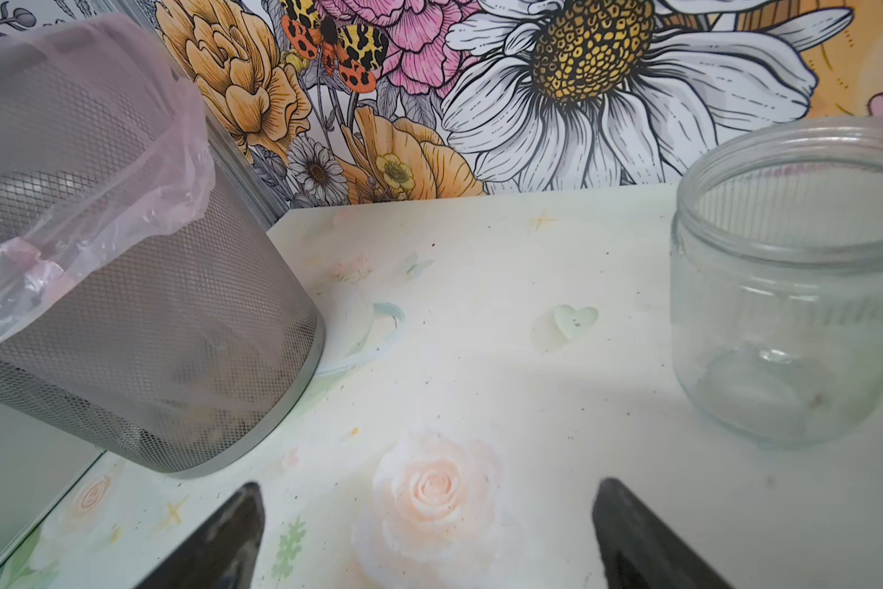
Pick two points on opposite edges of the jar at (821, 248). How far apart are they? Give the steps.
True size ~ 14.0 cm
Edges: (821, 120), (821, 440)
Apparent size = 440 - 120 = 320 px
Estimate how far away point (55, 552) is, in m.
0.34
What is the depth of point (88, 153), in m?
0.21
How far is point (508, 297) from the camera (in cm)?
34.1
